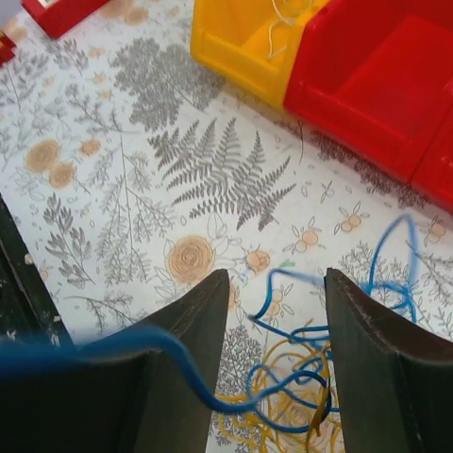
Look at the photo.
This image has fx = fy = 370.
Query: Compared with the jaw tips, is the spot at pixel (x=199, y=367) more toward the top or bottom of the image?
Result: bottom
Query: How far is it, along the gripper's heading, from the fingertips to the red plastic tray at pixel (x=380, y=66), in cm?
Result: 24.8 centimetres
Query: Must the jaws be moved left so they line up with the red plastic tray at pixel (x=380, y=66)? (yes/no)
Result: no
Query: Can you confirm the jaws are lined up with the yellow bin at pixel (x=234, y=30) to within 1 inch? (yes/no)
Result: no
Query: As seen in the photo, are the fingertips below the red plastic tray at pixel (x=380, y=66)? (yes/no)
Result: yes
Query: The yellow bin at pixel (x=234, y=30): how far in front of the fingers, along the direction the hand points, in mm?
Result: 302 millimetres
